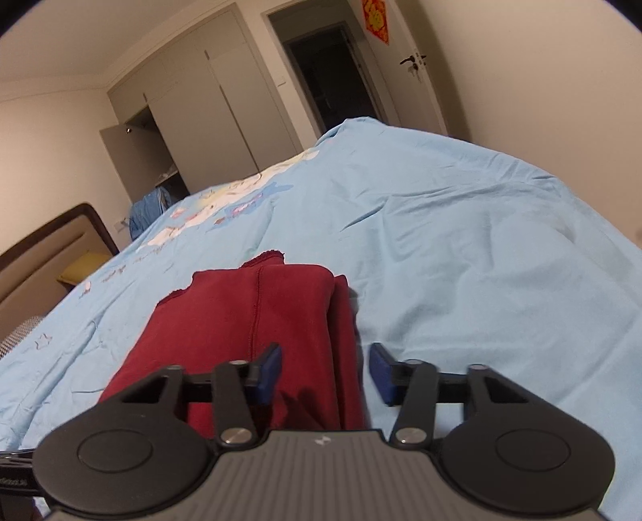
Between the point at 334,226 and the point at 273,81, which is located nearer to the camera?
the point at 334,226

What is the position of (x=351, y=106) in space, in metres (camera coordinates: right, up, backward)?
(0.383, 2.449, -3.753)

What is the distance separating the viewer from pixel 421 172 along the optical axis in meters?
0.435

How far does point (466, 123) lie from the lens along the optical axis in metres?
2.005

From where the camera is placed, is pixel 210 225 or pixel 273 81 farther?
pixel 273 81

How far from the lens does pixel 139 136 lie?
286.8cm

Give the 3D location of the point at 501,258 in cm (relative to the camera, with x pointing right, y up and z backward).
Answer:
(14.2, 1.4, -20.8)

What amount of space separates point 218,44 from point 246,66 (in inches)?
17.36

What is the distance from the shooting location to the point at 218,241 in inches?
25.18

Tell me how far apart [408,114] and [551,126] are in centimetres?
146.8

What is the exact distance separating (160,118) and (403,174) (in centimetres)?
326.8

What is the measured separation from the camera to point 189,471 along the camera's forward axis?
0.144 feet

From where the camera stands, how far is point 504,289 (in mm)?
179

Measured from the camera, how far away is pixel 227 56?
7.400ft

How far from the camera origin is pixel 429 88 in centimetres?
167.3

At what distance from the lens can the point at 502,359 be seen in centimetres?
14.1

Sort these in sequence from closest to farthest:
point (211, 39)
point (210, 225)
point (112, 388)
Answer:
point (112, 388) → point (210, 225) → point (211, 39)

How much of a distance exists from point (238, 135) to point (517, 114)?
8.176 feet

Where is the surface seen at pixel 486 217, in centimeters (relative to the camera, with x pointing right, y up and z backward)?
(16.2, 5.9, -26.3)

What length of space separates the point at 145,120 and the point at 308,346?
398.9 centimetres

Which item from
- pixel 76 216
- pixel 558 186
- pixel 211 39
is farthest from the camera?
pixel 211 39

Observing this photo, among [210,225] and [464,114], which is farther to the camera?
[464,114]

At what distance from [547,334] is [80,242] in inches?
103.90
